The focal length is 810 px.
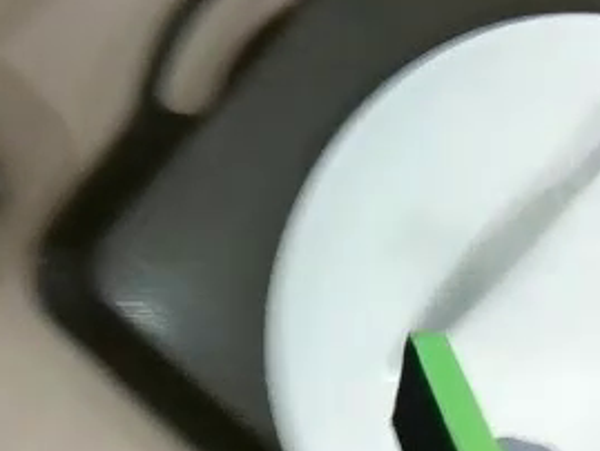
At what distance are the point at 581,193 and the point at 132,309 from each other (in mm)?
195

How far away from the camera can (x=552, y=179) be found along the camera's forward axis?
322 millimetres

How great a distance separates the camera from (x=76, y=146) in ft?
1.151

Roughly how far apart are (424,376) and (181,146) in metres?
0.232

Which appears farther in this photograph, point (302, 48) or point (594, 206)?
point (302, 48)

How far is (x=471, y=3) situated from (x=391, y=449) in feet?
0.620

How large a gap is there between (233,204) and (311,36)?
3.14 inches

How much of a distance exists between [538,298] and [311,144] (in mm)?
114

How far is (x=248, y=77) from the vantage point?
345 millimetres

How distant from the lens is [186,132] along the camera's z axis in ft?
1.136

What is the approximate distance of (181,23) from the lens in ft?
1.146

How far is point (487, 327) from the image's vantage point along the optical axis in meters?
0.318

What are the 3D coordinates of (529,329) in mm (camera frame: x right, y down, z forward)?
(93, 42, 316)

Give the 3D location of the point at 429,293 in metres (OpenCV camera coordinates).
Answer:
(0.053, 0.028, 0.325)

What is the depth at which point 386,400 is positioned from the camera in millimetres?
315

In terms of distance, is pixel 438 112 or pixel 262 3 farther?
pixel 262 3

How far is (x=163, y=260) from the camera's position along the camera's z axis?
0.344 metres

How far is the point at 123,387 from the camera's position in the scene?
34.2 cm

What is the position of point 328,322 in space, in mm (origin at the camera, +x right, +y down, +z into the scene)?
(12, 38, 318)

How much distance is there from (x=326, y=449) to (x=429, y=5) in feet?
0.622

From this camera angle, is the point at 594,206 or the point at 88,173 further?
the point at 88,173
